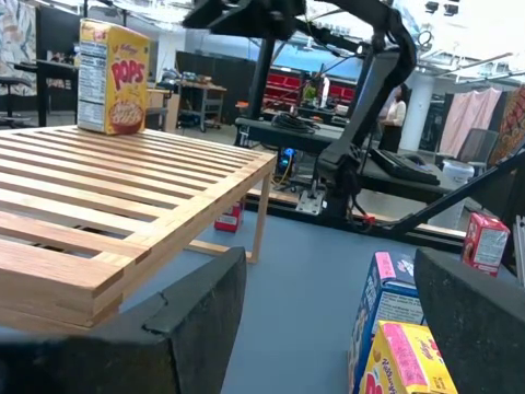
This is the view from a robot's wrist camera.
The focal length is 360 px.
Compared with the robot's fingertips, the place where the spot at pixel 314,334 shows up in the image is lower.
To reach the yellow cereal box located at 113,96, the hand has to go left.
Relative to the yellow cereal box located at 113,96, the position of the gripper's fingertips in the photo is lower.
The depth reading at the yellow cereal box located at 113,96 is 16 inches.
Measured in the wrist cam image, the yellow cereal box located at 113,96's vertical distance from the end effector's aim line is 1 inch up.
